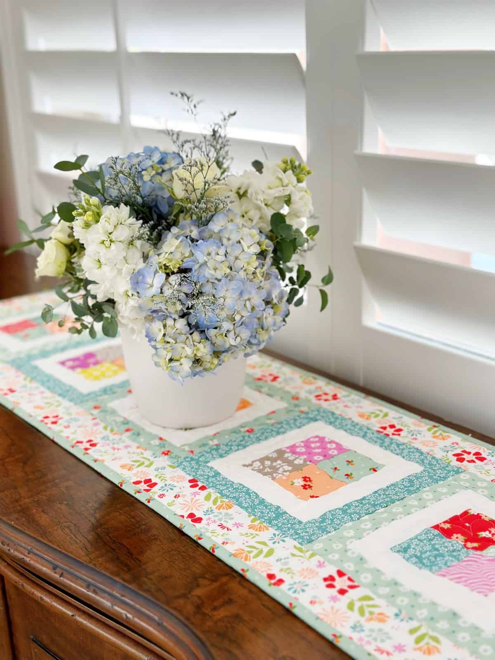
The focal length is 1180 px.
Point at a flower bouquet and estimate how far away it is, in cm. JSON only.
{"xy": [182, 264], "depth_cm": 117.5}
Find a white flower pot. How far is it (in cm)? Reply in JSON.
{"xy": [177, 395], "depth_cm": 129.4}
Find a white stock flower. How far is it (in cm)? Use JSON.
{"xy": [114, 254], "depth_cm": 118.7}
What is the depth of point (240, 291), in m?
1.18
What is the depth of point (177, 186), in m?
1.23
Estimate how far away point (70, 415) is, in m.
1.37
